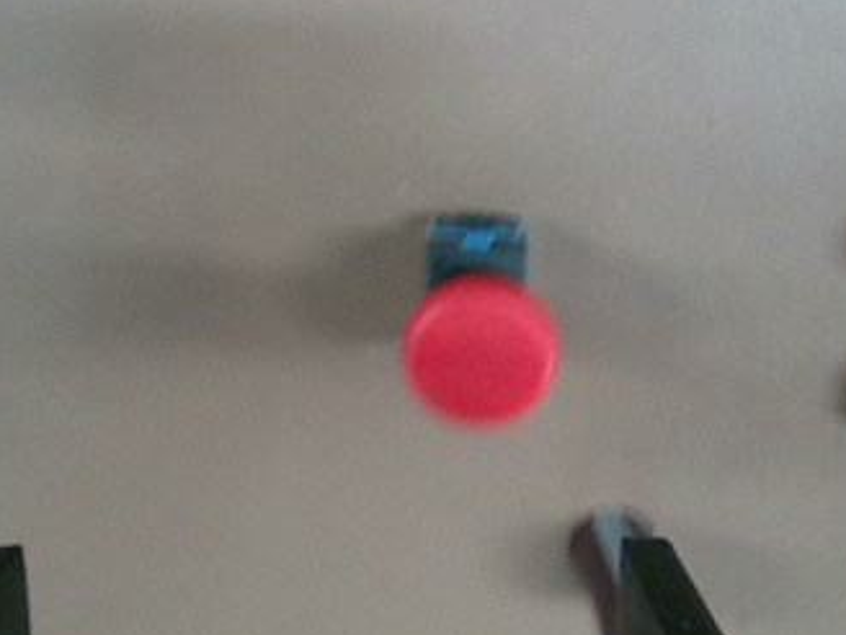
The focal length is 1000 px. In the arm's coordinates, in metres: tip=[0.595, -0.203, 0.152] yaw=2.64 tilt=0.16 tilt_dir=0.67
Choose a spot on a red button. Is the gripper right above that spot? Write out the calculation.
Red button: pixel (478, 344)
Where the gripper would land: (390, 266)
Error right in the picture ≈ 0.027 m
Error up in the picture ≈ 0.005 m (measured in the arm's xy plane; from this camera angle, the point appears below the landing spot)
Picture right, in the arm's axes = (cos(yaw), sin(yaw)) = (cos(2.64), sin(2.64)) = (-0.877, 0.481)
Picture up, in the arm's axes = (-sin(yaw), cos(yaw)) = (-0.481, -0.877)
Move = error right × picture right + error up × picture up = 0.027 × (-0.877, 0.481) + 0.005 × (-0.481, -0.877) = (-0.026, 0.009) m
Goal = tip + move = (0.595, -0.203) + (-0.026, 0.009) = (0.569, -0.194) m
Distance to move = √((-0.026)² + 0.009²) = 0.028 m
Lined up (within 0.02 m)? 0.028 ≥ 0.02, so no
